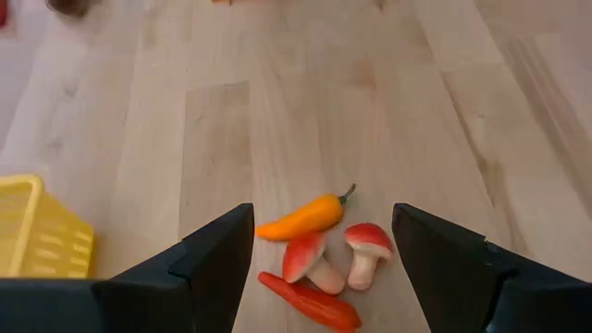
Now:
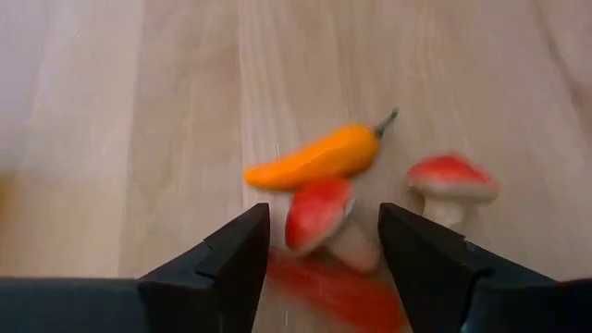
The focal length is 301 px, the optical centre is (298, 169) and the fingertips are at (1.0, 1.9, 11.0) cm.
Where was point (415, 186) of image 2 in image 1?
[347, 242]
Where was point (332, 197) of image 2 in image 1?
[310, 245]
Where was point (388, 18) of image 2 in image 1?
[352, 113]
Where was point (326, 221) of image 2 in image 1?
[305, 261]
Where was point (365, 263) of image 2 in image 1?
[334, 287]
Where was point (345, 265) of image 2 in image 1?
[320, 288]
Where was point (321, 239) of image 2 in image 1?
[302, 272]
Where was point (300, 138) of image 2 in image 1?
[292, 203]
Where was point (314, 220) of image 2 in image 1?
[298, 260]
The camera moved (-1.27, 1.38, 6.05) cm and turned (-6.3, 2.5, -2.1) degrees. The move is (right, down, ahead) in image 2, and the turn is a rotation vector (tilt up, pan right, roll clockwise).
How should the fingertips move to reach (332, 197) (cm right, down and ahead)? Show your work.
Match in image 1: (310, 245)
Lens distortion: small
Corrected for the turn = (310, 245) rotated by (6.3, -2.5, 2.1) degrees = (295, 211)
Disparity in x = 295 − 332 = -37 px
Pixels from centre = 295 − 298 = -3 px
Depth = (focal length × move right − pixels from centre × move ahead) / disparity = (301 × (-1.27) − (-3) × 6.05) / (-37) = (-382.27 − (-18.15)) / (-37) = -364.12 / (-37) = 9.8 cm
Right of the camera = (x − centre x) × depth / focal length = (332 − 298) × 9.8 / 301 = 1.1 cm
Down from the camera = (y − centre y) × depth / focal length = (197 − 169) × 9.8 / 301 = 0.9 cm
From the fingertips = (right, down, depth) − fingertips = (1.1, 0.9, 9.8) − (1.0, 1.9, 11.0) = (0.1, -1.0, -1.2) cm
Between the fingers? maybe
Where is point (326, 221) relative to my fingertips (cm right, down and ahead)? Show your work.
Match in image 1: (305, 261)
Lens distortion: small
Corrected for the turn = (305, 261) rotated by (6.3, -2.5, 2.1) degrees = (289, 226)
Disparity in x = 289 − 326 = -37 px
Pixels from centre = 289 − 298 = -9 px
Depth = (focal length × move right − pixels from centre × move ahead) / disparity = (301 × (-1.27) − (-9) × 6.05) / (-37) = (-382.27 − (-54.45)) / (-37) = -327.82 / (-37) = 8.9 cm
Right of the camera = (x − centre x) × depth / focal length = (326 − 298) × 8.9 / 301 = 0.8 cm
Down from the camera = (y − centre y) × depth / focal length = (221 − 169) × 8.9 / 301 = 1.5 cm
From the fingertips = (right, down, depth) − fingertips = (0.8, 1.5, 8.9) − (1.0, 1.9, 11.0) = (-0.2, -0.4, -2.1) cm
Between the fingers? maybe
